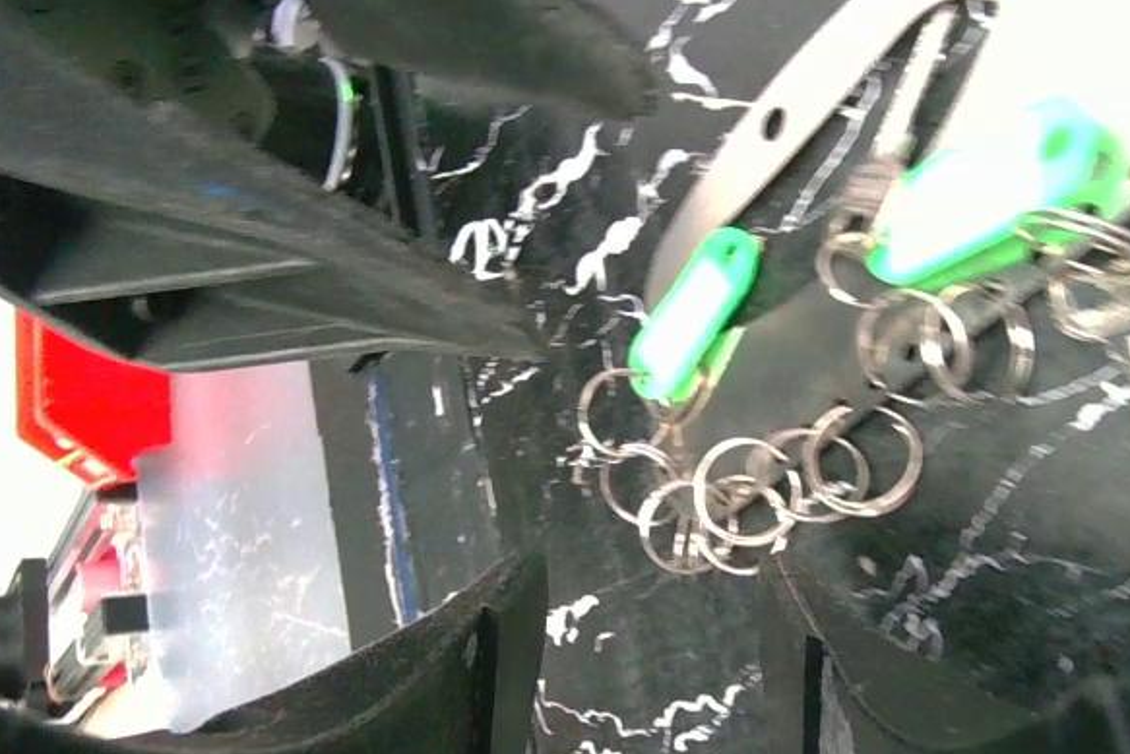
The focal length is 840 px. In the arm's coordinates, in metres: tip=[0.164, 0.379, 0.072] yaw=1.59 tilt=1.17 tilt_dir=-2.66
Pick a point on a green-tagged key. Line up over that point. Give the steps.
Green-tagged key: at (681, 342)
Going straight down, the gripper lands at: (829, 562)
Gap right in the picture ≈ -0.036 m
Gap up in the picture ≈ 0.055 m
Picture right, in the arm's axes = (cos(yaw), sin(yaw)) = (cos(1.59), sin(1.59)) = (-0.019, 1.000)
Picture up, in the arm's axes = (-sin(yaw), cos(yaw)) = (-1.000, -0.019)
Move = gap right × picture right + gap up × picture up = -0.036 × (-0.019, 1.000) + 0.055 × (-1.000, -0.019) = (-0.054, -0.037) m
Target = tip + move = (0.164, 0.379) + (-0.054, -0.037) = (0.110, 0.342) m
Length of the move = √((-0.054)² + (-0.037)²) = 0.065 m
Lined up before the move (within 0.02 m)? 0.065 ≥ 0.02, so no
